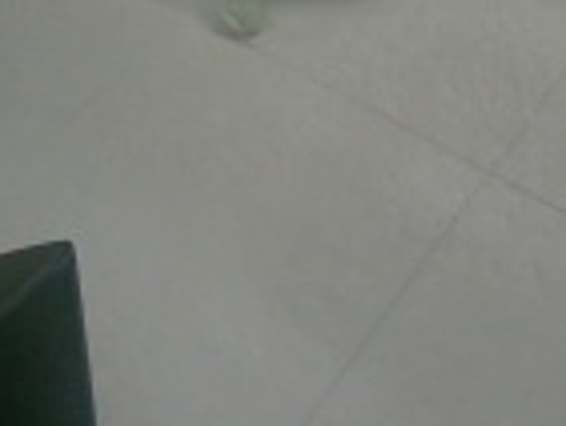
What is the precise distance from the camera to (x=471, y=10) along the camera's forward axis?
235mm

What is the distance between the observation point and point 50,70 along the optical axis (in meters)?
0.274

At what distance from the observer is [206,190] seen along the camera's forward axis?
9.29 inches

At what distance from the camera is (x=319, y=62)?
244 millimetres

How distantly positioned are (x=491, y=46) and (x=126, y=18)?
11.3 cm

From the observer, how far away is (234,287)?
0.220 metres

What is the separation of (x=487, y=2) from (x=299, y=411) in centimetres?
12.1

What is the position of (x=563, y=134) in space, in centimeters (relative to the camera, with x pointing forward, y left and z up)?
(20.9, -7.0, 1.9)

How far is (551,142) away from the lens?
20.9cm

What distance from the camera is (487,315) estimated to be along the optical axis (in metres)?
0.194

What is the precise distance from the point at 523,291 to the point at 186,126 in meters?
0.105

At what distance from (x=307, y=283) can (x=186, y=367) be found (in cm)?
3.5

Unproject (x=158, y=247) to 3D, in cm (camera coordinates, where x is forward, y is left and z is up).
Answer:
(23.3, 3.1, -0.9)

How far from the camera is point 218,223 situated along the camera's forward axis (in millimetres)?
230

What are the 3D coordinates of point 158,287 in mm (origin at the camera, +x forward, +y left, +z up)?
(227, 30, -19)

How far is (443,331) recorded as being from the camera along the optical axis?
0.196 meters

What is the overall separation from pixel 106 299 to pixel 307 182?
0.059 m
